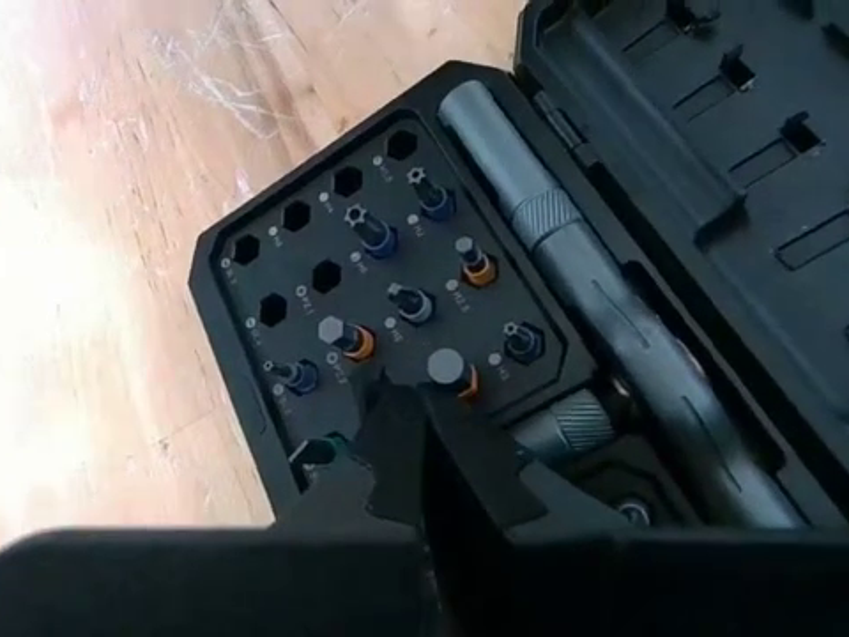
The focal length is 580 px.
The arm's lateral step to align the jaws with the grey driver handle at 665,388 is 42 mm to the right.
